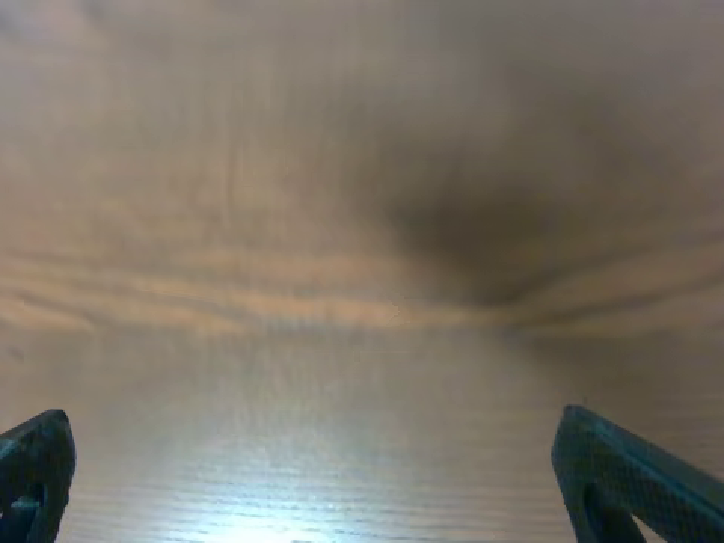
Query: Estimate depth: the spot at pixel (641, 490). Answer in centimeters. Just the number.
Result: 7.7
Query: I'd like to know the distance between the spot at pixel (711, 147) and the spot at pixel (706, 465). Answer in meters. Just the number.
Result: 0.174
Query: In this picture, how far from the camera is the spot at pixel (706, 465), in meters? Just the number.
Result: 0.256
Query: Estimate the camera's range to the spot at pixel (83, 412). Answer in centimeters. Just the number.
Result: 28.3
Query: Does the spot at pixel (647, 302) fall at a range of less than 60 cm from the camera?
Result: yes
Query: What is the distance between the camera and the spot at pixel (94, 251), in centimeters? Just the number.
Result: 31.2
